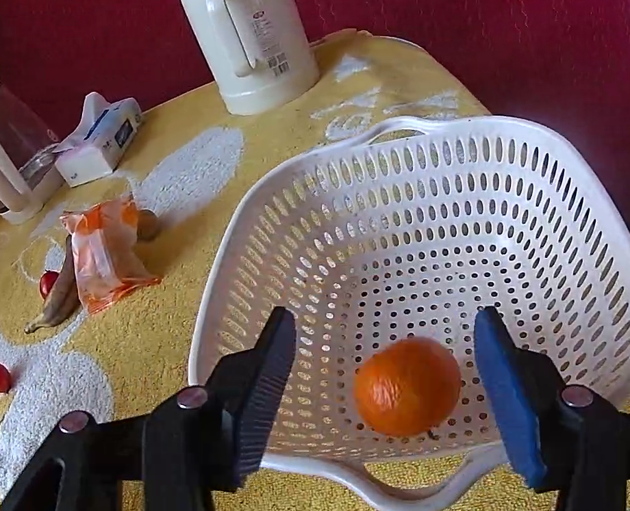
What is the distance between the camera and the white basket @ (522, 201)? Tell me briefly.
Somewhere near 0.198 m.

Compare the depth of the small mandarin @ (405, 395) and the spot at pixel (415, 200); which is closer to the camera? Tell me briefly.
It's the small mandarin @ (405, 395).

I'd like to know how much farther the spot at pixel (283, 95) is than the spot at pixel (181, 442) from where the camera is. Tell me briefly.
Estimated 0.385 m.

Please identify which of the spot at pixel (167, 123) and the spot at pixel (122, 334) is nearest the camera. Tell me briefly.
It's the spot at pixel (122, 334).

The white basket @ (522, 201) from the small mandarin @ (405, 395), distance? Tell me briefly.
Somewhere around 0.129 m.

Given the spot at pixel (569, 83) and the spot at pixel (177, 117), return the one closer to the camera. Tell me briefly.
The spot at pixel (177, 117) is the nearer one.

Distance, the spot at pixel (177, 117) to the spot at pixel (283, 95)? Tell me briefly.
Looks like 0.176 m.

